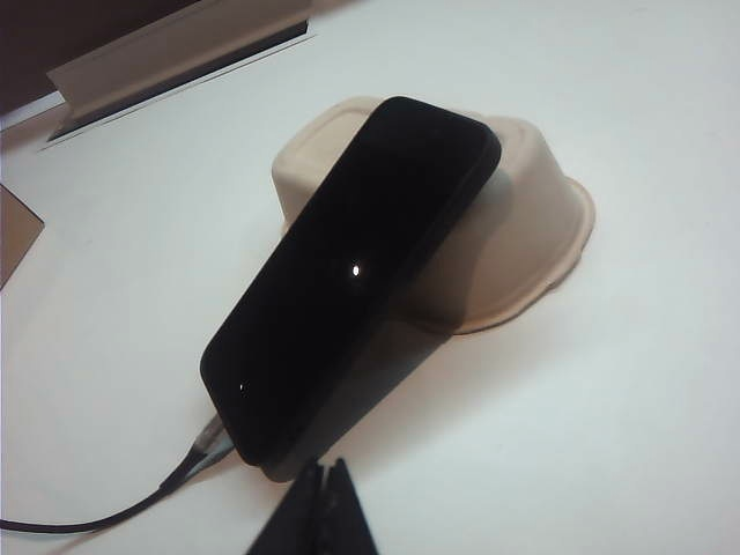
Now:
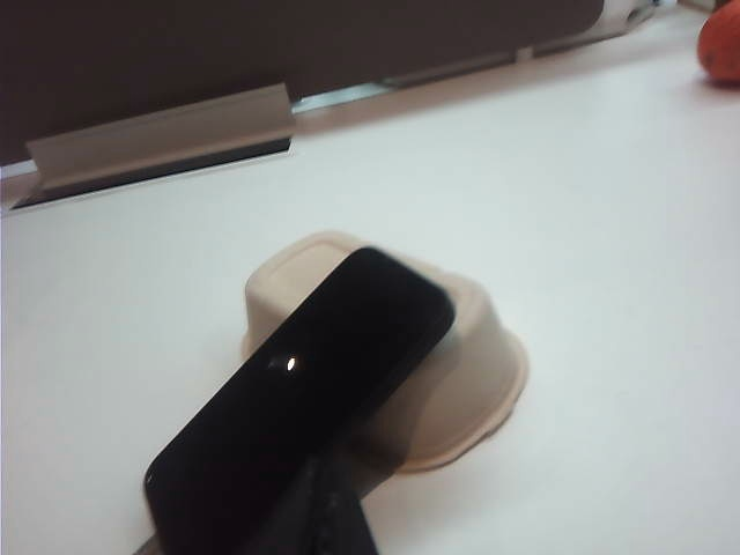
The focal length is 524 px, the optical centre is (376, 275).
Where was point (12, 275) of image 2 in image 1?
[56, 203]
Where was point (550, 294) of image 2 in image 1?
[615, 130]
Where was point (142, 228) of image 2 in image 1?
[171, 138]
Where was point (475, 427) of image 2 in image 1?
[537, 280]
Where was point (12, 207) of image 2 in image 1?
[46, 141]
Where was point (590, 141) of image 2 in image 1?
out of view
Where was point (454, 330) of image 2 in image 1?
[502, 174]
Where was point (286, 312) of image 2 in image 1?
[314, 186]
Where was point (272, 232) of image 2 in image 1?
[299, 119]
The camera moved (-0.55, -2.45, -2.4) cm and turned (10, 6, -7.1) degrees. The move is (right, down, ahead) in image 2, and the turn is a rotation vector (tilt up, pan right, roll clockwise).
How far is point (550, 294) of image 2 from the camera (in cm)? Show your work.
In image 1: (615, 130)
Lens distortion: small
Without the rotation = (615, 130) rotated by (-10, -6, 7.1) degrees = (556, 254)
Disparity in y = 254 - 294 = -40 px
Pixels from centre = 254 - 275 = -21 px
Depth = (focal length * move down - pixels from centre * move ahead) / disparity = (524 * (-2.45) - (-21) * (-2.4)) / (-40) = (-1283.8 - 50.4) / (-40) = -1334.2 / (-40) = 33.4 cm
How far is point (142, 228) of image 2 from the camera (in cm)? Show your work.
In image 1: (171, 138)
Lens distortion: small
Without the rotation = (171, 138) rotated by (-10, -6, 7.1) degrees = (127, 201)
Disparity in y = 201 - 228 = -27 px
Pixels from centre = 201 - 275 = -74 px
Depth = (focal length * move down - pixels from centre * move ahead) / disparity = (524 * (-2.45) - (-74) * (-2.4)) / (-27) = (-1283.8 - 177.6) / (-27) = -1461.4 / (-27) = 54.1 cm
